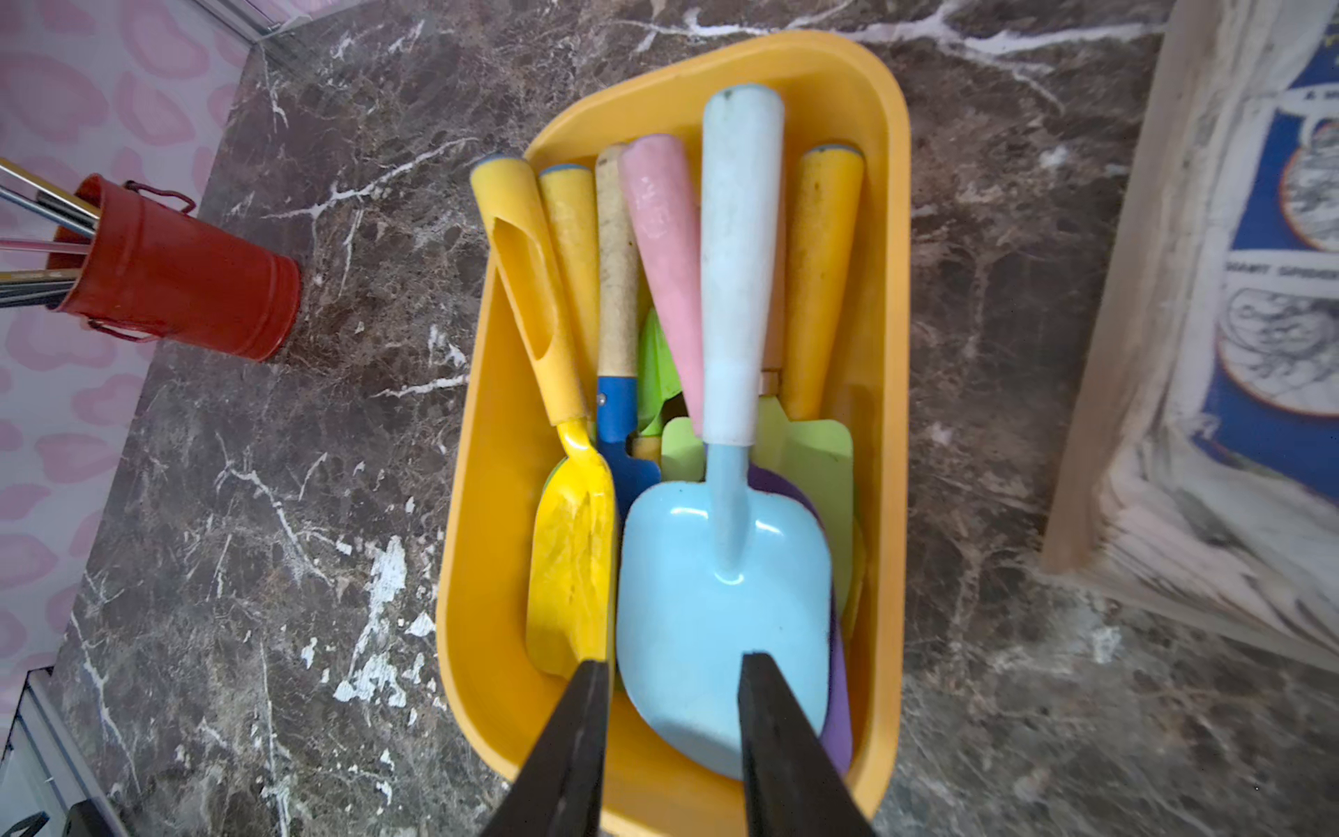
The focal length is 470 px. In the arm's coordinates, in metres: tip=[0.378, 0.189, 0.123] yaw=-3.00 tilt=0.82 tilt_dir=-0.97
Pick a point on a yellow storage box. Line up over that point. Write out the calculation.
Yellow storage box: at (479, 579)
Where the gripper would land: (748, 639)
Offset right in the picture: about -0.112 m
Offset up in the picture: about 0.013 m
Picture right, in the arm's axes = (cos(yaw), sin(yaw)) = (cos(-3.00), sin(-3.00)) = (-0.990, -0.141)
Picture up, in the arm's axes = (-sin(yaw), cos(yaw)) = (0.141, -0.990)
Move = offset right * picture right + offset up * picture up = -0.112 * (-0.990, -0.141) + 0.013 * (0.141, -0.990) = (0.113, 0.003) m
New position = tip + move = (0.378, 0.189) + (0.113, 0.003) = (0.491, 0.192) m
Distance to move = sqrt(0.113^2 + 0.003^2) = 0.113 m
Lined up before moving (within 0.02 m)? 0.113 >= 0.02, so no
